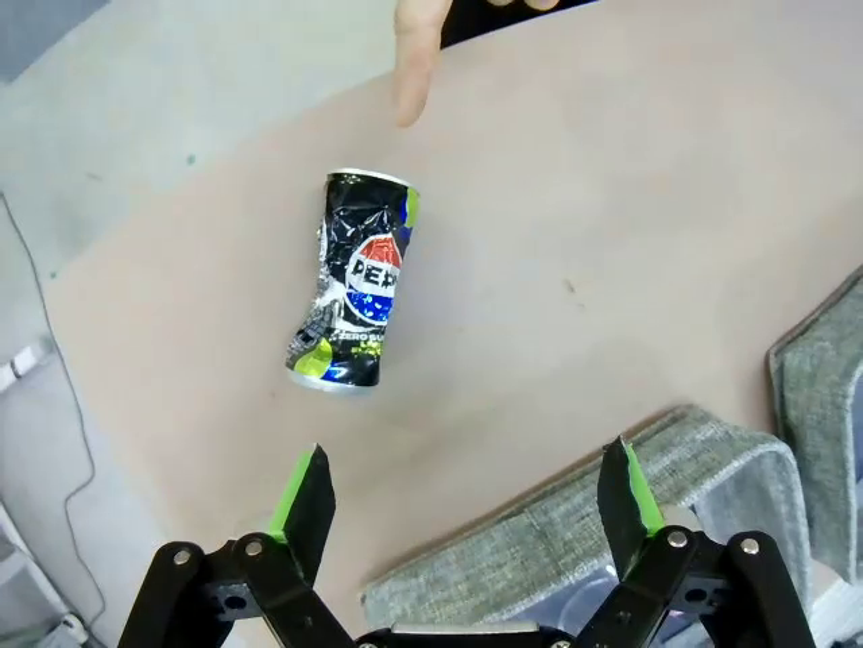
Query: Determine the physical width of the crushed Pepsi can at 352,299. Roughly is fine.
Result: 4 cm
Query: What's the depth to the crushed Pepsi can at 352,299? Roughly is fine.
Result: 24 cm
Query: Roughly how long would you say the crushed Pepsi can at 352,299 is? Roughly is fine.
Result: 11 cm
